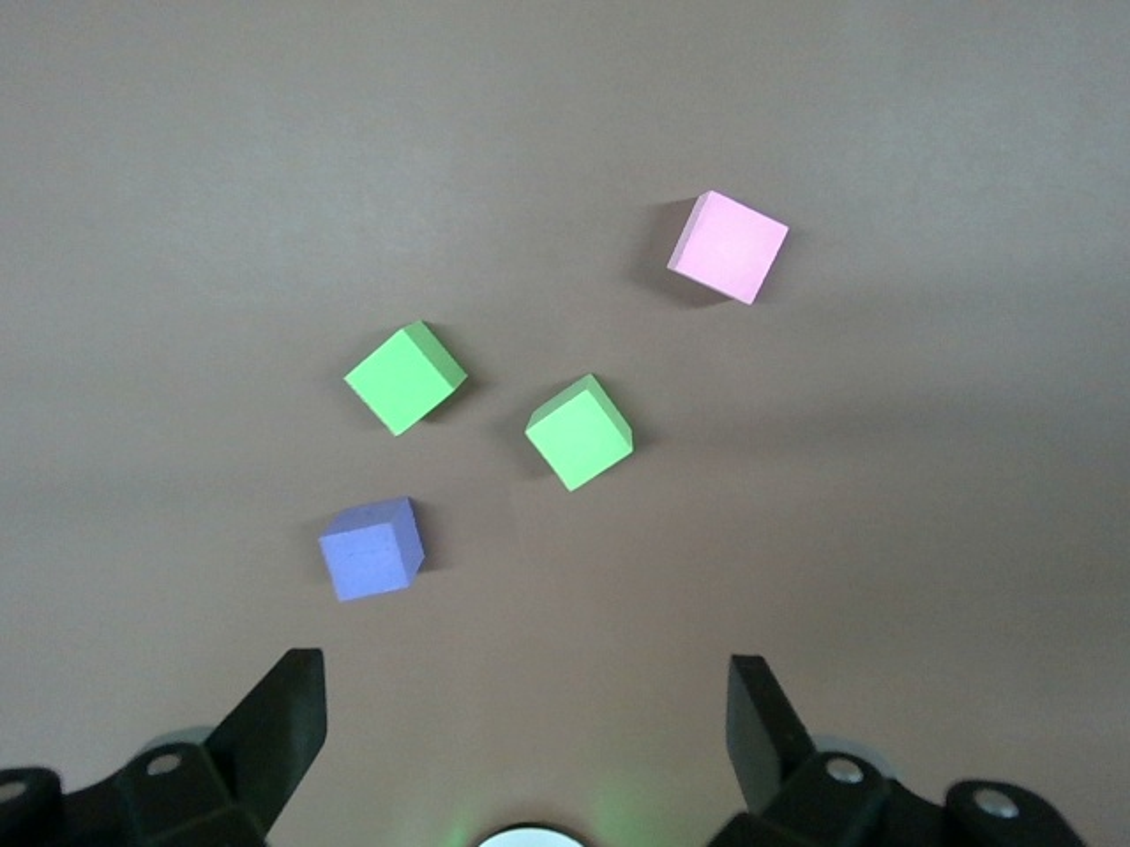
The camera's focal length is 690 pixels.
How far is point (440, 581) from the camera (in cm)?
62.3
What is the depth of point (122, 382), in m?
0.577
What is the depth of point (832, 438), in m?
0.583
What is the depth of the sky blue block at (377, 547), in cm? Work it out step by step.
Physical size ≈ 7.8 cm
Edges: (326, 560), (418, 537)
Apparent size = √((418 − 326)² + (560 − 537)²) = 95 px
Distance = focal length × physical size / apparent size = 690 × 7.8 / 95 = 56.7 cm
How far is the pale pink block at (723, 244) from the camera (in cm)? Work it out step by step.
Physical size ≈ 6.6 cm
Edges: (686, 227), (769, 266)
Apparent size = √((769 − 686)² + (266 − 227)²) = 92 px
Distance = focal length × physical size / apparent size = 690 × 6.6 / 92 = 49.5 cm
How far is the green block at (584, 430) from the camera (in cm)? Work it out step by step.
Physical size ≈ 6.5 cm
Edges: (545, 458), (614, 409)
Apparent size = √((614 − 545)² + (458 − 409)²) = 85 px
Distance = focal length × physical size / apparent size = 690 × 6.5 / 85 = 52.8 cm
